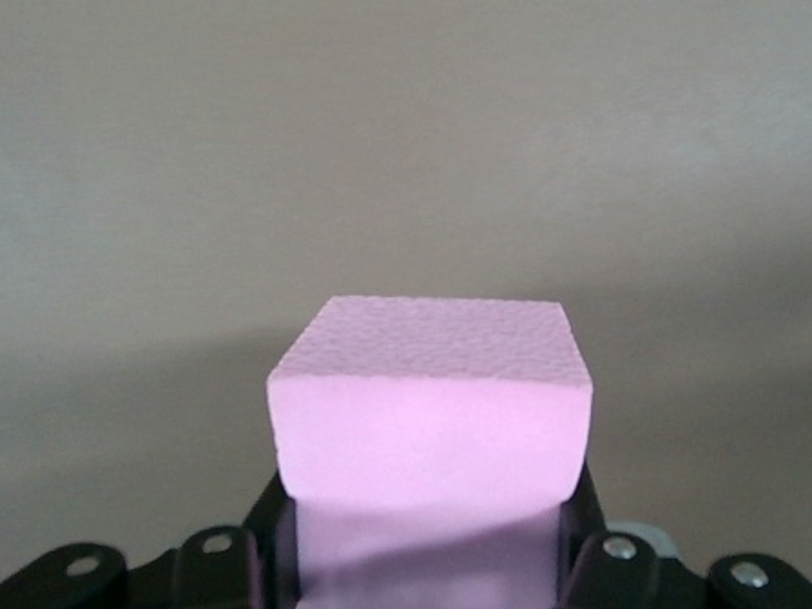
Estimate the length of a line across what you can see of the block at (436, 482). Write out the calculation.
Real span: about 5.3 cm
Edges: (285, 482), (575, 482)
Span in the image = 575 - 285 = 290 px
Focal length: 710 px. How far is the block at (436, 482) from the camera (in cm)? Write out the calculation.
Distance = focal length * real span / span in the image = 710 * 5.3 / 290 = 13.0 cm
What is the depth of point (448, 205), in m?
0.29
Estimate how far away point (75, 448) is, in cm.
26.4
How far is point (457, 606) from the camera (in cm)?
13.2
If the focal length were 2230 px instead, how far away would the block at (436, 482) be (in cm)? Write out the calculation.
Distance = focal length * real span / span in the image = 2230 * 5.3 / 290 = 40.8 cm
